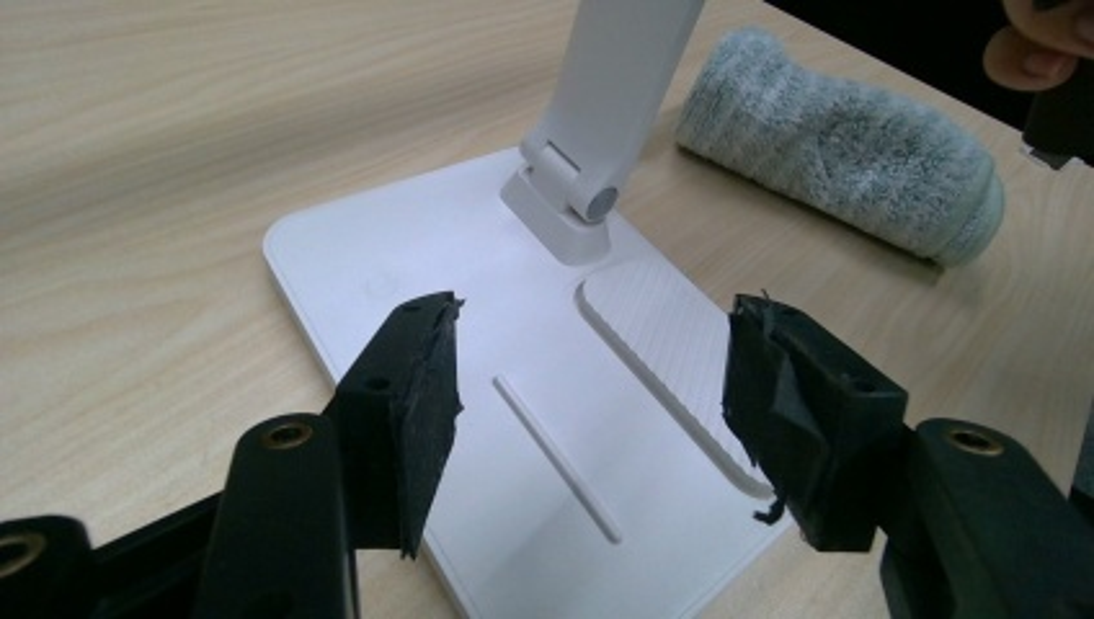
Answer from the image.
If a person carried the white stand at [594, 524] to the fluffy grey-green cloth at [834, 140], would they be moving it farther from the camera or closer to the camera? farther
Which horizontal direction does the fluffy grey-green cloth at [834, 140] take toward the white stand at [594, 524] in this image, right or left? left
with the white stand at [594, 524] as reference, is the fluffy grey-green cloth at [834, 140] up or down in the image up
